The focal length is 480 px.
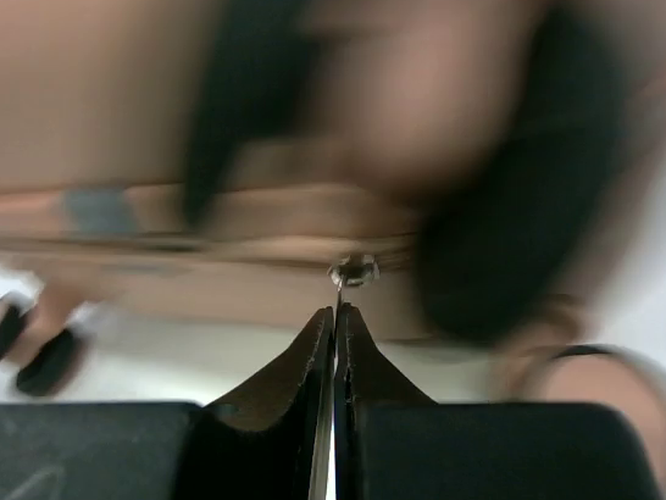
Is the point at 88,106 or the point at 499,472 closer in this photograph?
the point at 499,472

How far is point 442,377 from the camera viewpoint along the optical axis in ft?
0.736

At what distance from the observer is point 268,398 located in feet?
0.266

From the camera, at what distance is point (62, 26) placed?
0.444 ft

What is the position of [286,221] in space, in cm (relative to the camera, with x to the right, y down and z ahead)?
(-1.4, -0.8, 14.0)

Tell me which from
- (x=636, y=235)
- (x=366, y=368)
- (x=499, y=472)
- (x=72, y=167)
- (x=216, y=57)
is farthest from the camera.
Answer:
(x=636, y=235)

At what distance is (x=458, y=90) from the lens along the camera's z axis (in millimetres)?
117

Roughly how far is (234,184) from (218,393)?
0.171 metres

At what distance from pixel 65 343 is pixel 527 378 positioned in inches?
11.43

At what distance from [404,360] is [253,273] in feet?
0.316

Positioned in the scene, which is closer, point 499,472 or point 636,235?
point 499,472

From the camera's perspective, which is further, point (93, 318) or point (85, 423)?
point (93, 318)

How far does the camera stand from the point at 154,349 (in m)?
0.309

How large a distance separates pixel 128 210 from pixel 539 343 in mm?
174

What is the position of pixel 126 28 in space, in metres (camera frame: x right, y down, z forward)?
(-0.055, -0.059, 0.129)

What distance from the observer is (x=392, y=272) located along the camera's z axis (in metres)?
0.151

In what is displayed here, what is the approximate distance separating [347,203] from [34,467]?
0.104 meters

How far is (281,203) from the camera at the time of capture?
0.135m

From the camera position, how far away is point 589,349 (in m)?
0.199

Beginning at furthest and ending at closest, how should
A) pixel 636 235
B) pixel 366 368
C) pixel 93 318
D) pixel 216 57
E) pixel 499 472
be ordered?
1. pixel 93 318
2. pixel 636 235
3. pixel 216 57
4. pixel 366 368
5. pixel 499 472

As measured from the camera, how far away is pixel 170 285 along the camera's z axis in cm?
24.1

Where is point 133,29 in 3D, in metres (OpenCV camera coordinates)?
(-0.053, -0.058, 0.129)

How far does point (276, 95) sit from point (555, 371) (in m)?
0.160
